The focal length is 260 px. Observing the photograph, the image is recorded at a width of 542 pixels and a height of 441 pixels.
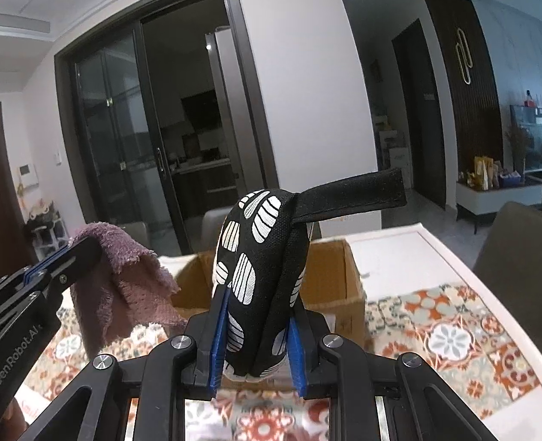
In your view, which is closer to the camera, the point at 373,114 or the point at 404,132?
the point at 404,132

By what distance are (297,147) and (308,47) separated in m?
0.585

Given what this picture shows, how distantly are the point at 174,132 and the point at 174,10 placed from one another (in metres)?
2.361

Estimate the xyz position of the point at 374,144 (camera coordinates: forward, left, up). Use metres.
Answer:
(1.380, -0.591, 0.428)

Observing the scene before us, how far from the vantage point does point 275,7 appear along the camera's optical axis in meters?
1.150

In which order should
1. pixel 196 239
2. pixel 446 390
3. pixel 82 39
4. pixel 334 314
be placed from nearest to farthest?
pixel 446 390
pixel 334 314
pixel 82 39
pixel 196 239

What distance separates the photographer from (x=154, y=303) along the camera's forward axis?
0.525ft

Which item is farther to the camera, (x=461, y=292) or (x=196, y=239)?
(x=196, y=239)

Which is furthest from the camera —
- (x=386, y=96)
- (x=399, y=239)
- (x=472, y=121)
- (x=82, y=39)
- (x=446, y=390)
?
(x=386, y=96)

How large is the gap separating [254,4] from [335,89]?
2.317ft

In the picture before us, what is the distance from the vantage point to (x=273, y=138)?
4.700 ft

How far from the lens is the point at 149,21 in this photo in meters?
1.333

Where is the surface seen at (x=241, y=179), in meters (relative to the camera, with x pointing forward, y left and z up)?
(1.782, 0.202, 0.280)

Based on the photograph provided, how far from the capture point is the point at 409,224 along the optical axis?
235.9 cm

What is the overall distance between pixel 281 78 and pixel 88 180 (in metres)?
1.645

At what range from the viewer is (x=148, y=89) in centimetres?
146.3

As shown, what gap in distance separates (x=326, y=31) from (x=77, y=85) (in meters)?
1.843

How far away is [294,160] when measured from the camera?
4.790 ft

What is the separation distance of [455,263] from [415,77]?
2.962 m

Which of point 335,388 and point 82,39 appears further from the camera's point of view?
point 82,39

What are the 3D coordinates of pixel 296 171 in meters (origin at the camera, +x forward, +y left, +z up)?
(1.483, -0.144, 0.274)

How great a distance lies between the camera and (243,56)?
1281 mm

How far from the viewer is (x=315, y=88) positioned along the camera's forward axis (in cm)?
130.8
